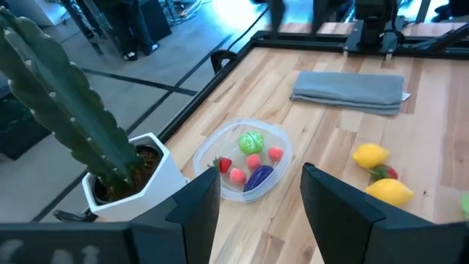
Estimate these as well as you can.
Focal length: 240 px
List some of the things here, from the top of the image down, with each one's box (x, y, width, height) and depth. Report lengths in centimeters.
green cactus: [0, 7, 143, 185]; 22.3 cm
folded gray towel: [291, 71, 113, 44]; 51.9 cm
clear plastic bowl: [193, 118, 99, 84]; 53.5 cm
green toy cabbage: [238, 131, 26, 24]; 46.5 cm
white plant pot: [82, 133, 106, 88]; 36.3 cm
yellow toy lemon: [352, 143, 38, 26]; 39.8 cm
pink toy peach: [268, 147, 16, 15]; 45.9 cm
pink toy peach: [246, 154, 16, 17]; 45.5 cm
purple toy eggplant: [243, 165, 31, 27]; 42.2 cm
red toy strawberry: [370, 165, 28, 17]; 38.2 cm
pink toy peach: [229, 168, 18, 18]; 44.5 cm
yellow toy lemon: [366, 178, 48, 29]; 34.8 cm

